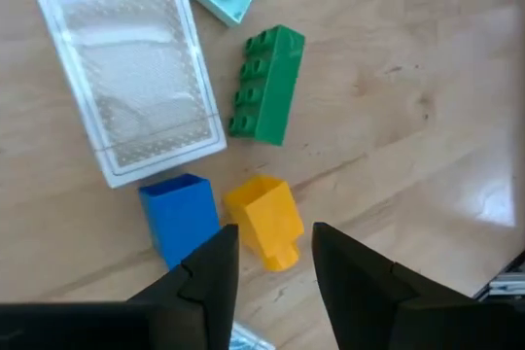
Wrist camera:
If the gripper moved straight forward, would it pass the blue brick at pixel [180, 216] at a distance of at most 2.8 centimetres? Write 1 for yes and 0 for no. 0
The green brick at pixel [265, 85]: which way does the blue brick at pixel [180, 216] have to move to get there, right or left? right
In the photo, is the yellow brick at pixel [264, 219] further right or further left than the blue brick at pixel [180, 216]? right
Would the fingertips go beyond being level with the blue brick at pixel [180, 216] if the gripper moved 2.2 centimetres the way it points? Write 1 for yes and 0 for no. 0
For moving the blue brick at pixel [180, 216] to the green brick at pixel [265, 85], state the direction in the image: up or down. up
Does the yellow brick at pixel [264, 219] need to move down or up in the image so that it reaches the green brick at pixel [265, 85]? up
